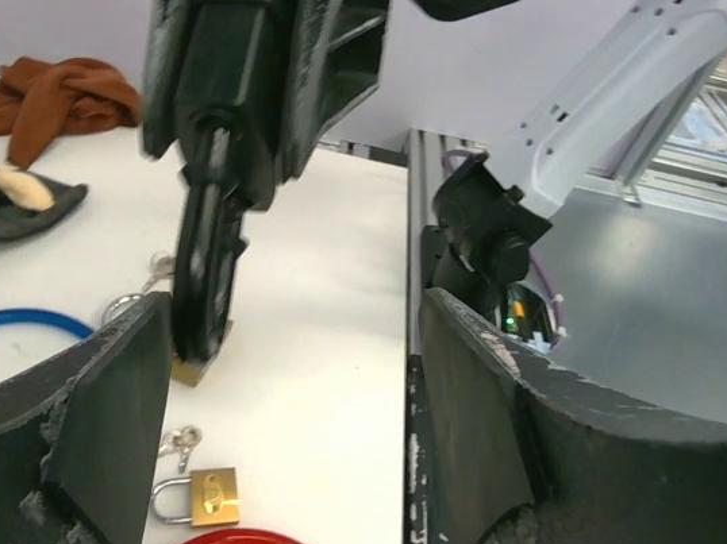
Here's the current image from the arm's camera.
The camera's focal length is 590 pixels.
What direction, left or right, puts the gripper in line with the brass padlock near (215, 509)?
left
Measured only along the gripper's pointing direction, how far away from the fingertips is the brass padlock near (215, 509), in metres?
approximately 0.020 m
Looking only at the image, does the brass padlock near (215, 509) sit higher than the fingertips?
no
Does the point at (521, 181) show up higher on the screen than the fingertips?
yes
